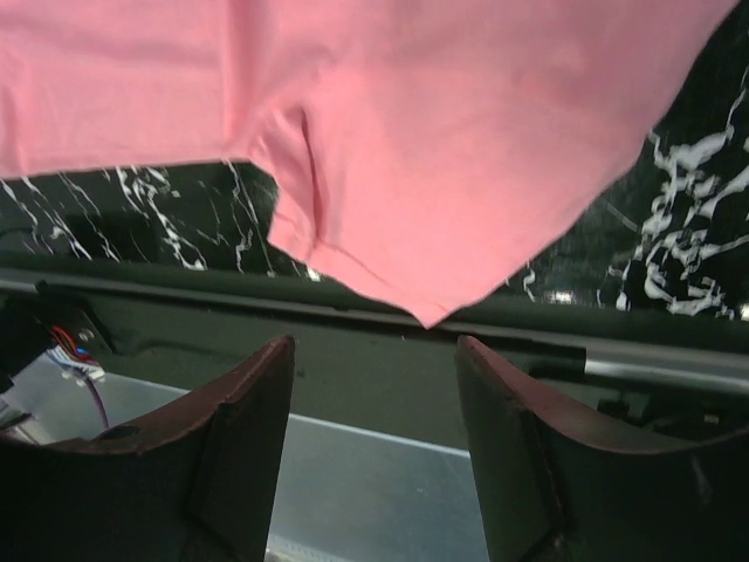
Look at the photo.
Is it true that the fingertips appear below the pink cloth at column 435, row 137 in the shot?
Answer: Yes.
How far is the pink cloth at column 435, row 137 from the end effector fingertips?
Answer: The pink cloth at column 435, row 137 sits 12.2 centimeters from the gripper's fingertips.
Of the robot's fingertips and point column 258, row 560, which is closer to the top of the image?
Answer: The robot's fingertips are closer to the top edge than point column 258, row 560.
